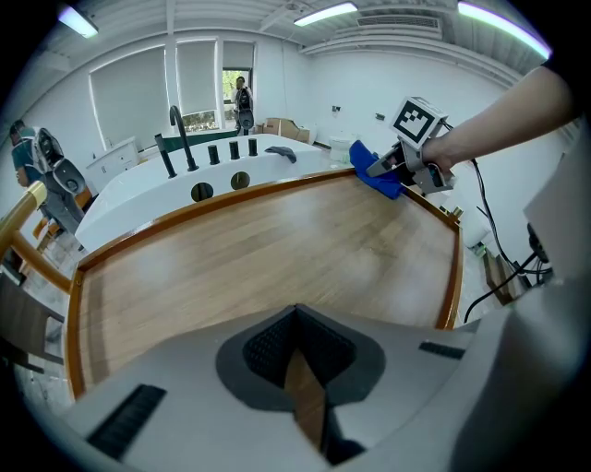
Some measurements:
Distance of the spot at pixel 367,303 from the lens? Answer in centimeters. 11.5
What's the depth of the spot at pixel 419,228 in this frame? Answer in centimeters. 20.0
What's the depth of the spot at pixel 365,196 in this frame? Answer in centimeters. 23.9
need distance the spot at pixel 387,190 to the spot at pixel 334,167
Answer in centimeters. 235.3
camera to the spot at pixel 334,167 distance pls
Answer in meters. 2.252
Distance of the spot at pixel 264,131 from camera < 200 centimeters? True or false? False
